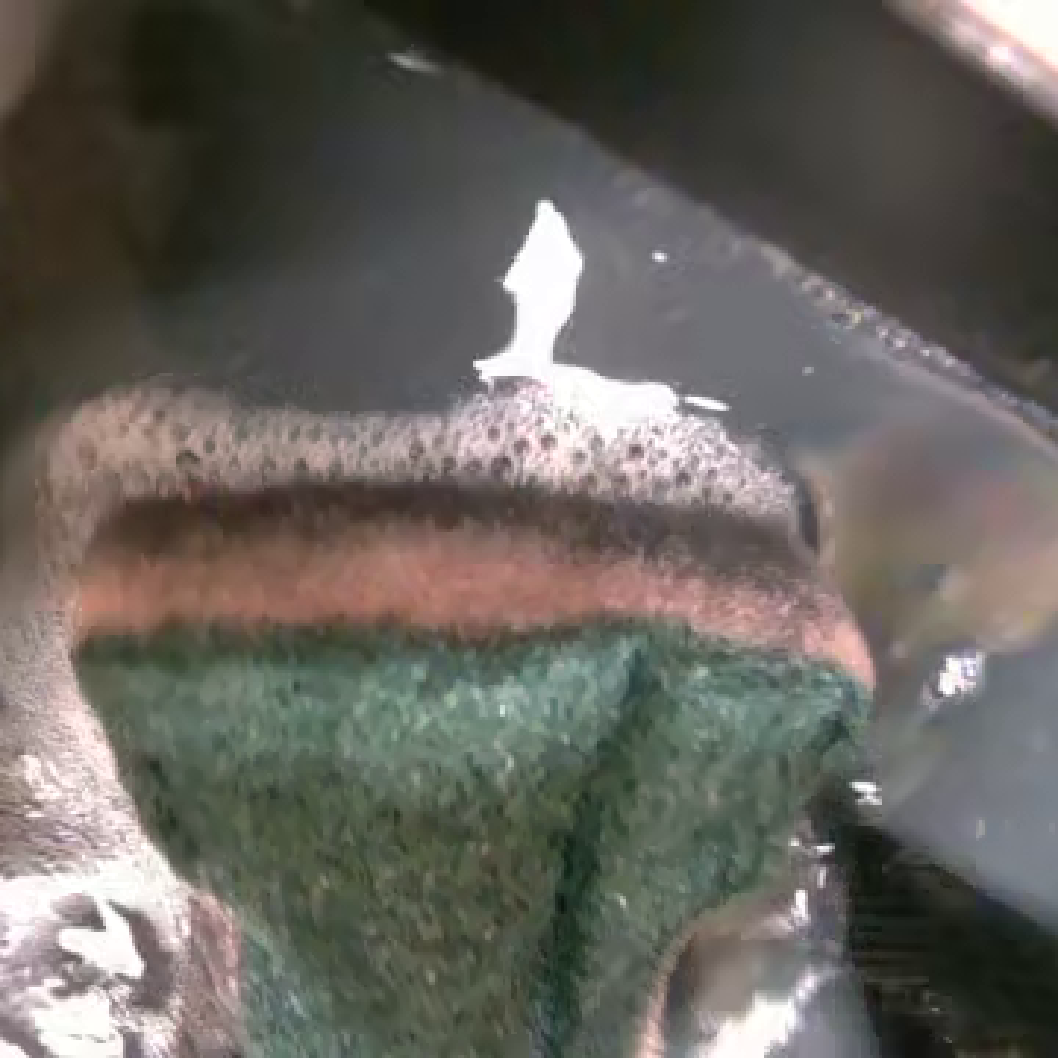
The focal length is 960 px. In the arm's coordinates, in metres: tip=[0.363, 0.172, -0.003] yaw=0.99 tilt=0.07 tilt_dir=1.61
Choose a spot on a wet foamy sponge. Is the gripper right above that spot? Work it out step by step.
Wet foamy sponge: pixel (456, 768)
Going straight down, the gripper lands at: (405, 871)
Error right in the image: about 0.003 m
Error up in the image: about 0.026 m
Image right, in the arm's axes = (cos(yaw), sin(yaw)) = (cos(0.99), sin(0.99)) = (0.549, 0.836)
Image up, in the arm's axes = (-sin(yaw), cos(yaw)) = (-0.836, 0.549)
Move = error right * image right + error up * image up = 0.003 * (0.549, 0.836) + 0.026 * (-0.836, 0.549) = (-0.020, 0.017) m
New position = tip + move = (0.363, 0.172) + (-0.020, 0.017) = (0.343, 0.189) m
Distance to move = sqrt((-0.020)^2 + 0.017^2) = 0.026 m
Lined up (within 0.02 m)? 0.026 >= 0.02, so no
